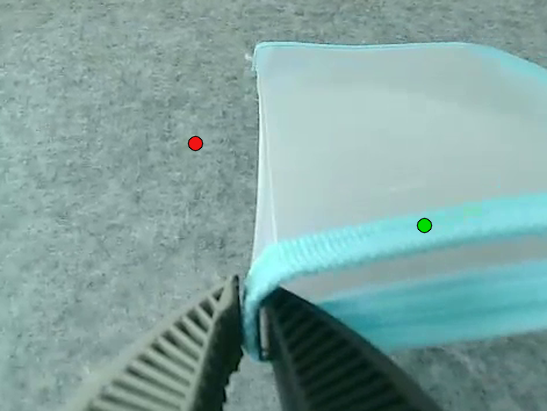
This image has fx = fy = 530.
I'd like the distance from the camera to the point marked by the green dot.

4.8 inches

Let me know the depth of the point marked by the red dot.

10.0 inches

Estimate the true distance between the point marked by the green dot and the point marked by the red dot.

6.1 inches

